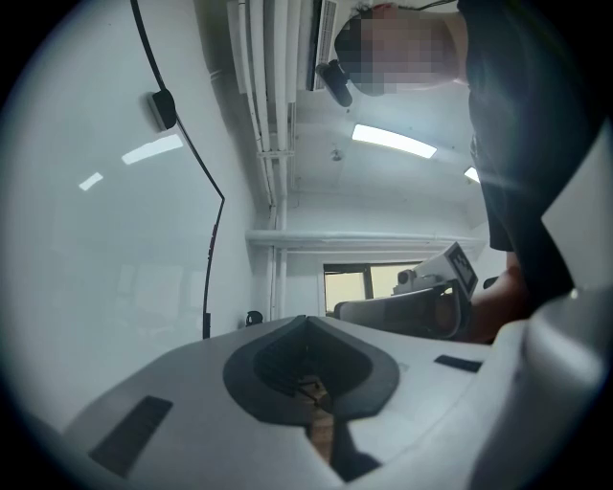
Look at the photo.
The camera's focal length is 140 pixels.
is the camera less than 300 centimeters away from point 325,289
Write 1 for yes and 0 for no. 1
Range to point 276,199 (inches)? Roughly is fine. 91 inches
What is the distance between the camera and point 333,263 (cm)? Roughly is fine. 244 centimeters
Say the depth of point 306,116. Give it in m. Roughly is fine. 1.53 meters
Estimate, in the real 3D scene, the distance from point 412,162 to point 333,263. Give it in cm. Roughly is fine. 238 centimeters
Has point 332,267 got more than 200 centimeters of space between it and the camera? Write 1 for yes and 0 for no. 1
